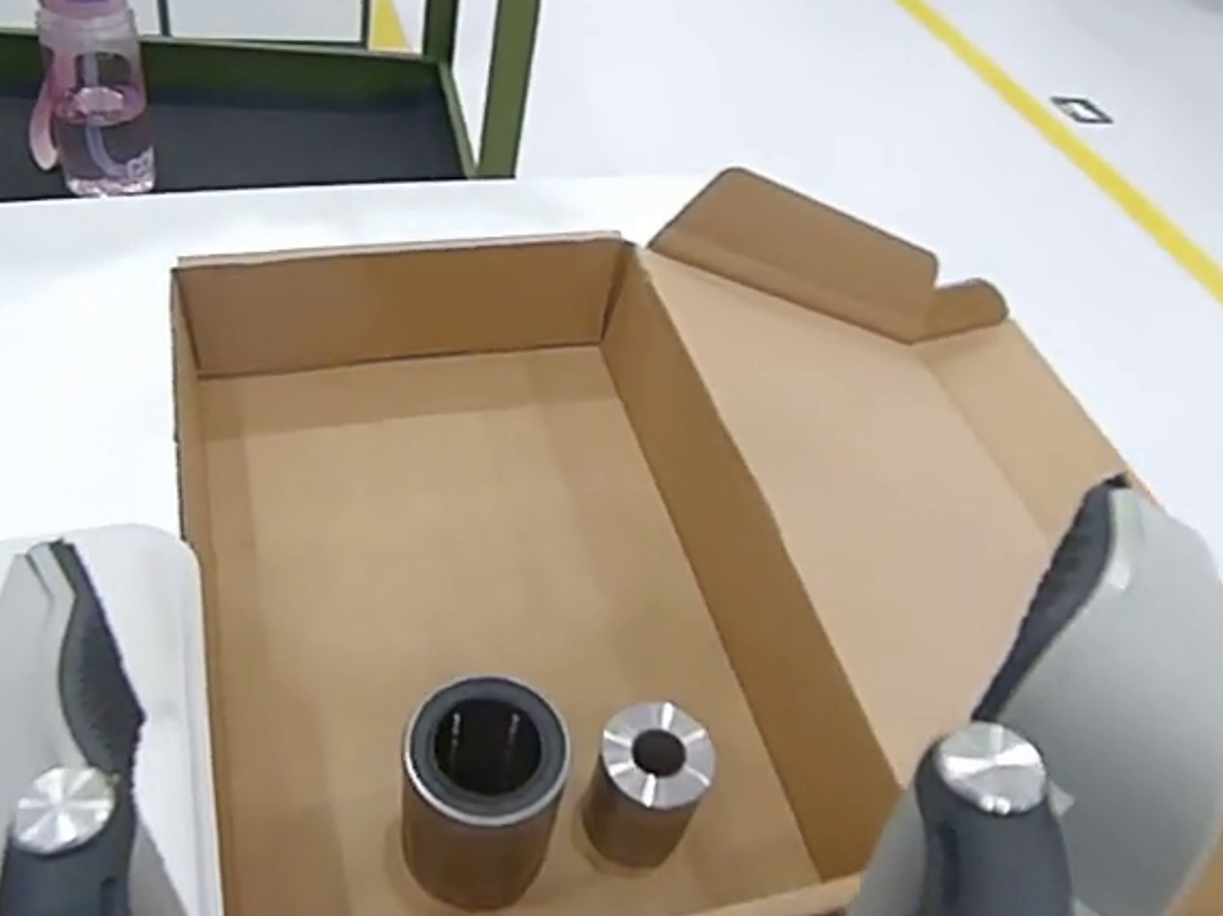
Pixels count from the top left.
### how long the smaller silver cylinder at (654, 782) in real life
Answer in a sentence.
The actual length of the smaller silver cylinder at (654, 782) is close to 61 mm.

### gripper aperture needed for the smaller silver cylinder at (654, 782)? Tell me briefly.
The smaller silver cylinder at (654, 782) measures 37 mm across.

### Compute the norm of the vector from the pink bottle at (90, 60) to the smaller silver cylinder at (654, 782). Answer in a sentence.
A straight line from the pink bottle at (90, 60) to the smaller silver cylinder at (654, 782) would be 766 mm long.

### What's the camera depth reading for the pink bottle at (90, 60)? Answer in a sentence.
The pink bottle at (90, 60) lies at roughly 801 mm from the camera.

